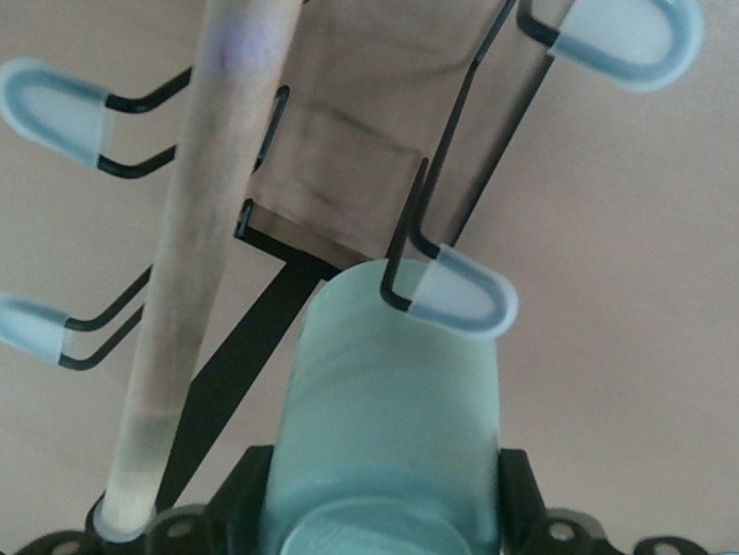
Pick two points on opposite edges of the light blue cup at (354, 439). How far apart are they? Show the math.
True span ≈ 5.6 cm
Edge pixels: (278, 439), (497, 439)
Span in the image = 497 - 278 = 219 px
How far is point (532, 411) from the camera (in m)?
0.340
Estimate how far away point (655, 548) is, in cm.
10.6
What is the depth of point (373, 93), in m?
0.260
